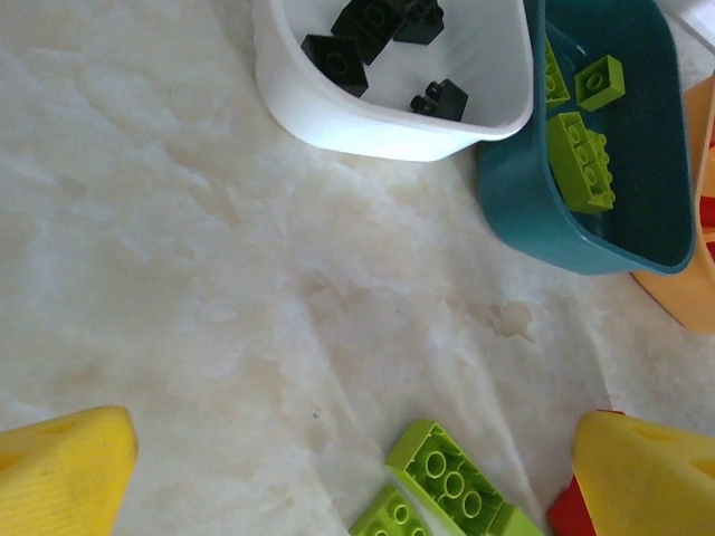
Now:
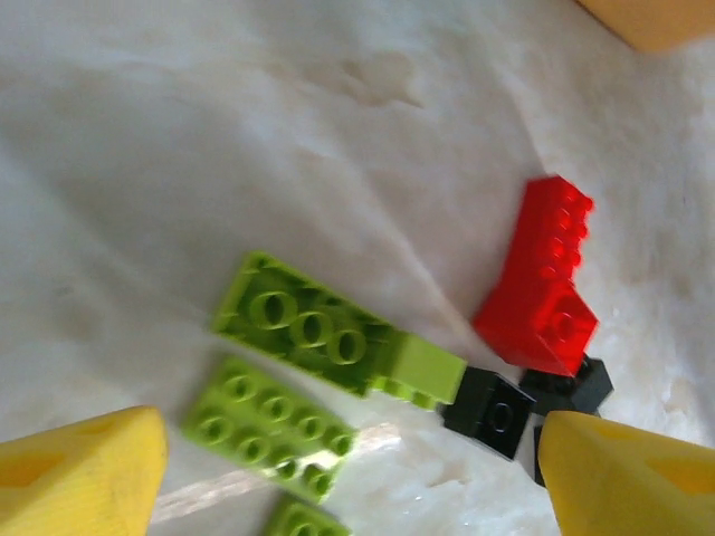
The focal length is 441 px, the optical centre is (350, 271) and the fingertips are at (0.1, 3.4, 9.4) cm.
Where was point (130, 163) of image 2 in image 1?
[367, 345]
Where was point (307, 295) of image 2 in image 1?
[453, 459]
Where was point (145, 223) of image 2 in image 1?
[366, 385]
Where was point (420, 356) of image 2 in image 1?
[520, 527]
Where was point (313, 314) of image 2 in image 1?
[454, 473]
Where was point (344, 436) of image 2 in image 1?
out of view
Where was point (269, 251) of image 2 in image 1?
[439, 423]
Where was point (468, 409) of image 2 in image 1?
out of view
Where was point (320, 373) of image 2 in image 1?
[452, 518]
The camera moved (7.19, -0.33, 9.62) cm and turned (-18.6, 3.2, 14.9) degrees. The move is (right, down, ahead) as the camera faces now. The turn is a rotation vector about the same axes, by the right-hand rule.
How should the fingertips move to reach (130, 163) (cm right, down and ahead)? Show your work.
Match in image 1: (367, 345)
Lens distortion: small
With the camera's turn undone = (367, 345) rotated by (18.6, -3.2, -14.9) degrees = (342, 198)
Shift in x = 342 - 130 = 212 px
Pixels from centre = 342 - 350 = -8 px
Depth = (focal length * move right - pixels from centre * move ahead) / shift = (441 * 7.19 - (-8) * 9.62) / 212 = (3170.79 - (-76.96)) / 212 = 3247.75 / 212 = 15.3 cm
Right of the camera = (x - centre x) * depth / focal length = (130 - 350) * 15.3 / 441 = -7.6 cm
Down from the camera = (y - centre y) * depth / focal length = (163 - 271) * 15.3 / 441 = -3.7 cm
From the fingertips = (right, down, depth) - fingertips = (-7.6, -3.7, 15.3) - (0.1, 3.4, 9.4) = (-7.7, -7.1, 5.9) cm
Between the fingers? no
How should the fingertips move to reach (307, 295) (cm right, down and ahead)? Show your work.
Match in image 1: (453, 459)
Lens distortion: small
With the camera's turn undone = (453, 459) rotated by (18.6, -3.2, -14.9) degrees = (445, 279)
Shift in x = 445 - 307 = 138 px
Pixels from centre = 445 - 350 = 95 px
Depth = (focal length * move right - pixels from centre * move ahead) / shift = (441 * 7.19 - 95 * 9.62) / 138 = (3170.79 - 913.9) / 138 = 2256.89 / 138 = 16.4 cm
Right of the camera = (x - centre x) * depth / focal length = (307 - 350) * 16.4 / 441 = -1.6 cm
Down from the camera = (y - centre y) * depth / focal length = (295 - 271) * 16.4 / 441 = 0.9 cm
From the fingertips = (right, down, depth) - fingertips = (-1.6, 0.9, 16.4) - (0.1, 3.4, 9.4) = (-1.7, -2.5, 7.0) cm
Between the fingers? no
